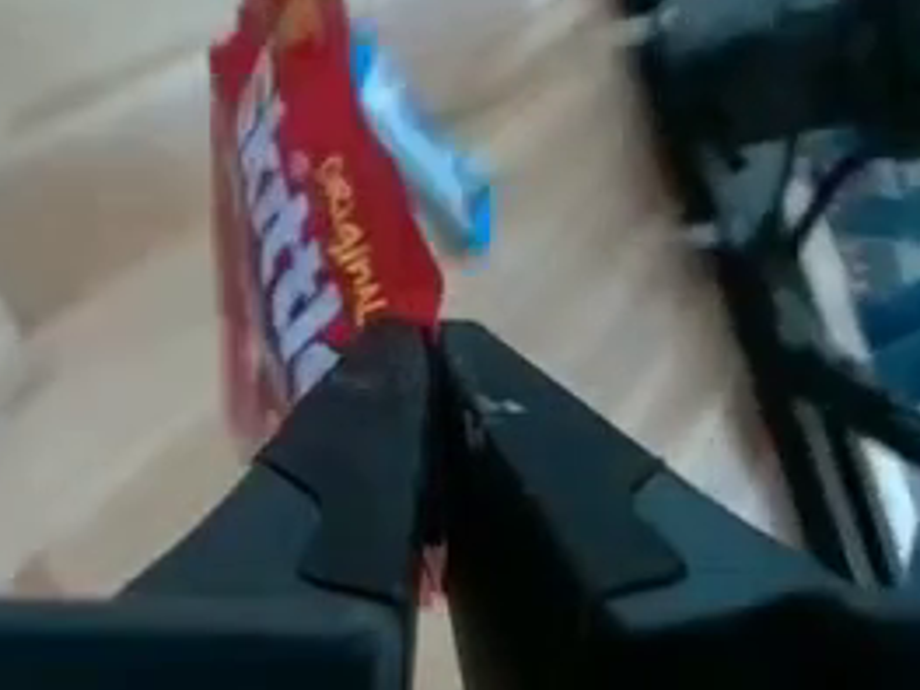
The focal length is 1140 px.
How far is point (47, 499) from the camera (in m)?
0.262
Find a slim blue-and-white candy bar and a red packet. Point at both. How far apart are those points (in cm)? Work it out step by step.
Slim blue-and-white candy bar: at (449, 183), depth ≈ 39.2 cm
Red packet: at (327, 260), depth ≈ 12.6 cm
Offset in the image plane ≈ 4.2 cm
Depth offset = 39.2 − 12.6 = 26.6 cm
Straight-line distance = √(offset in the image plane² + depth offset²) = √(4.2² + 26.6²) = 26.9 cm
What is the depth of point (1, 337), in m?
0.261
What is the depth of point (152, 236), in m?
0.300
